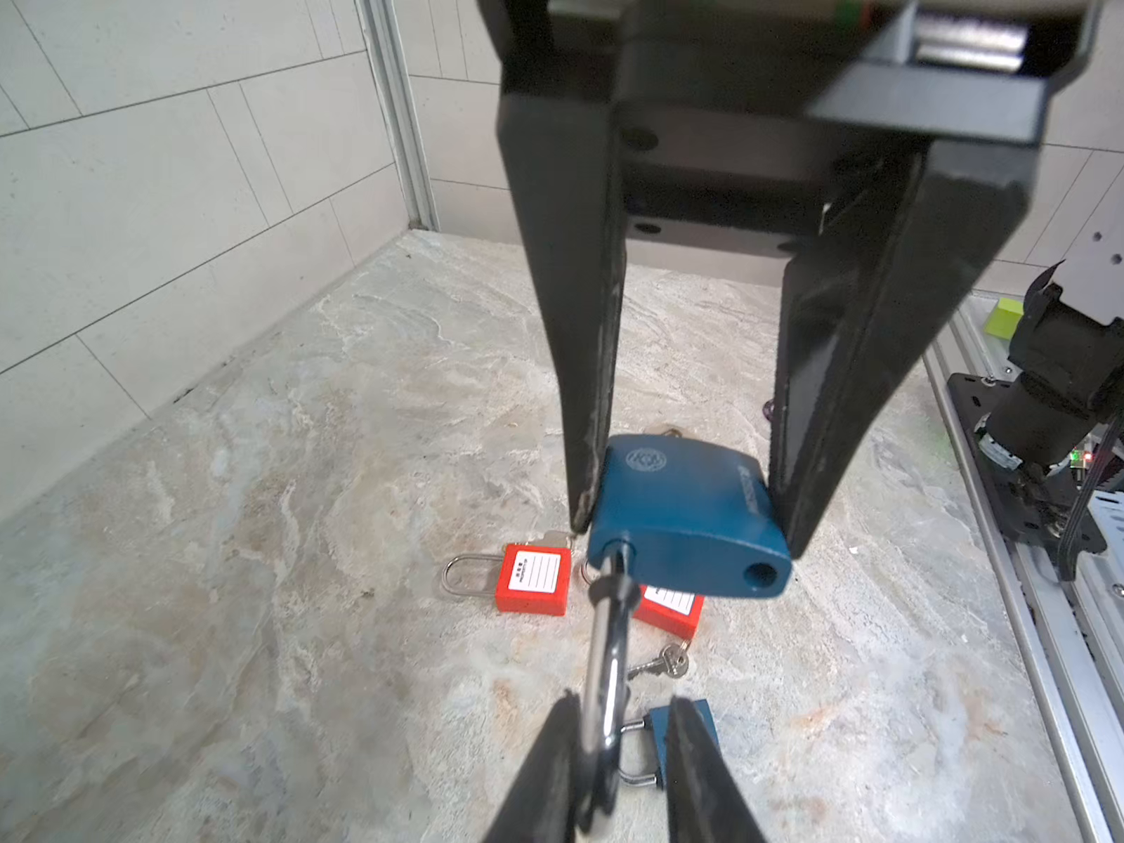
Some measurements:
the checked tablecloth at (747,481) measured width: no checked tablecloth in this image
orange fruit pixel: orange fruit not visible
